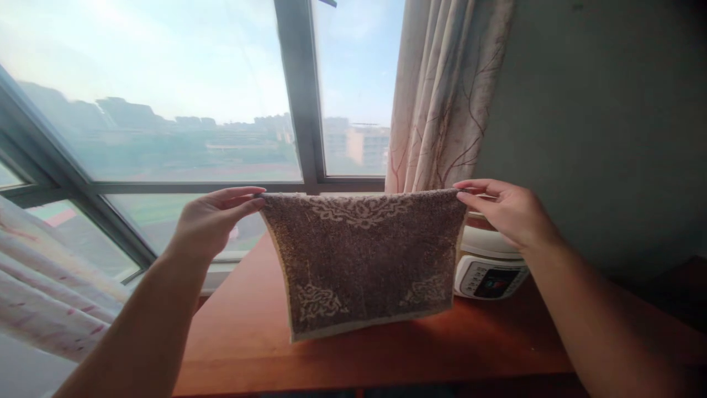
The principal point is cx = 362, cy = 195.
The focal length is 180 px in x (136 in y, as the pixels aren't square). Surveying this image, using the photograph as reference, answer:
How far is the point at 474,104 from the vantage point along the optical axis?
0.481 meters

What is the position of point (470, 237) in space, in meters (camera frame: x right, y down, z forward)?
(0.195, 0.100, 0.315)

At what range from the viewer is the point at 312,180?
2.404ft

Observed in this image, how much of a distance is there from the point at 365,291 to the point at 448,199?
27.8 centimetres

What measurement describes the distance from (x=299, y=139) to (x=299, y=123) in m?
0.067

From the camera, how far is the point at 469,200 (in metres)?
0.246

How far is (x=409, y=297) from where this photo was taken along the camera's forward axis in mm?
339

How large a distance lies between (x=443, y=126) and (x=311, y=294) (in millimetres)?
710

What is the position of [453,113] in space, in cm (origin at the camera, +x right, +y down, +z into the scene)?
(27.8, -33.4, 53.6)

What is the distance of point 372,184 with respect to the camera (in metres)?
0.772

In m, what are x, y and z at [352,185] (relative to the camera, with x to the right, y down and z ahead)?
(-0.044, -0.060, 0.777)

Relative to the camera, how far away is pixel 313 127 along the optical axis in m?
0.614

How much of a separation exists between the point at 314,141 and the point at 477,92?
0.522 metres

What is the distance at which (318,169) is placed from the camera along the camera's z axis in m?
0.721

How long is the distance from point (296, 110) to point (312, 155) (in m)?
0.196

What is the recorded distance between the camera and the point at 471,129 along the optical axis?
0.513m

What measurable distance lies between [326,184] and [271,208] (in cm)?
50.6

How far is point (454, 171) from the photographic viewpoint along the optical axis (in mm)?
584
